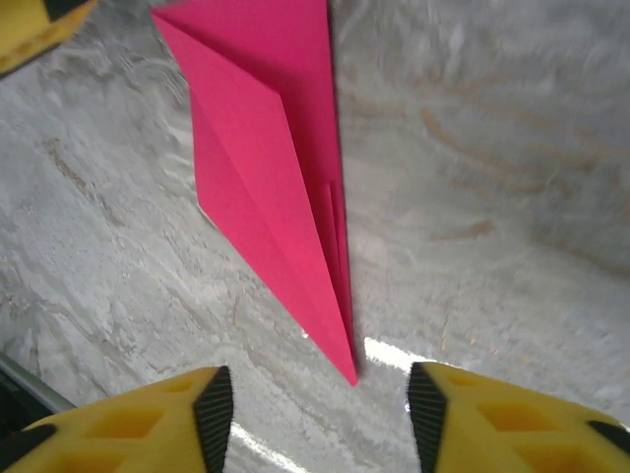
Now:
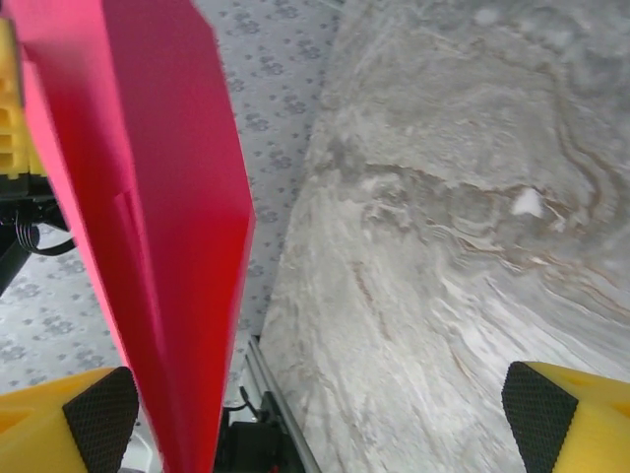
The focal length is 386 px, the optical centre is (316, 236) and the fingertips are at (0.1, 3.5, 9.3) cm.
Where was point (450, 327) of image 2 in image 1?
[191, 184]
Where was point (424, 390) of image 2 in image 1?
[178, 266]
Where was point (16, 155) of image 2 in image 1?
out of view
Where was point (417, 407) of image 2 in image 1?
[174, 288]
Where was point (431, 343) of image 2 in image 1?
[173, 210]
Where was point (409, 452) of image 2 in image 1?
[176, 340]
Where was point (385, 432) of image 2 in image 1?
[144, 330]
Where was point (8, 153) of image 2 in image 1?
out of view
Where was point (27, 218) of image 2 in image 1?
out of view
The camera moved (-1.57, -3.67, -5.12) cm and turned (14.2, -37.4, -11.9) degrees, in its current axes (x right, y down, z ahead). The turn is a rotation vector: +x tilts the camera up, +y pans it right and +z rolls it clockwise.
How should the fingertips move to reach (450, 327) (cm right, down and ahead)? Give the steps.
In image 1: (191, 184)
Lens distortion: small
Corrected for the turn = (191, 184) rotated by (-14.2, 37.4, 11.9) degrees = (455, 286)
Parallax in y = 286 − 327 = -41 px
Pixels from centre = 286 − 236 = 50 px
Depth = (focal length × move down − pixels from centre × move ahead) / parallax = (386 × (-3.67) − 50 × (-5.12)) / (-41) = (-1416.62 − (-256)) / (-41) = -1160.62 / (-41) = 28.3 cm
Right of the camera = (x − centre x) × depth / focal length = (450 − 316) × 28.3 / 386 = 9.8 cm
Down from the camera = (y − centre y) × depth / focal length = (327 − 236) × 28.3 / 386 = 6.7 cm
Offset = (right, down, depth) − fingertips = (9.8, 6.7, 28.3) − (0.1, 3.5, 9.3) = (9.7, 3.2, 19.0) cm
Would closing now pinch that exact spot? no
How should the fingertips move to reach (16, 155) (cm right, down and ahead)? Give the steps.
In image 1: out of view, so can't triangulate
Depth ≈ 15.6 cm
Right of the camera ≈ -12.3 cm
Down from the camera ≈ -3.4 cm
Offset = (right, down, depth) − fingertips = (-12.3, -3.4, 15.6) − (0.1, 3.5, 9.3) = (-12.4, -6.9, 6.3) cm
Would closing now pinch that exact spot? no
